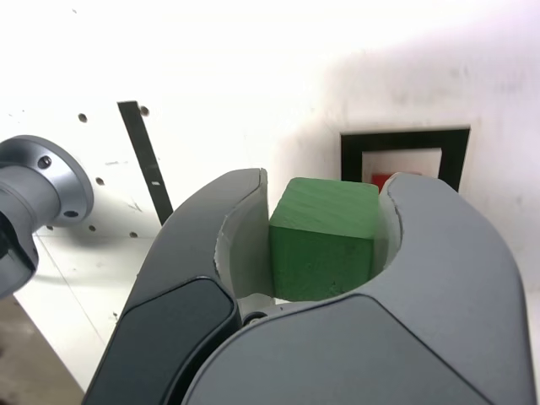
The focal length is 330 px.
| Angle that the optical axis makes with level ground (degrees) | 57 deg |
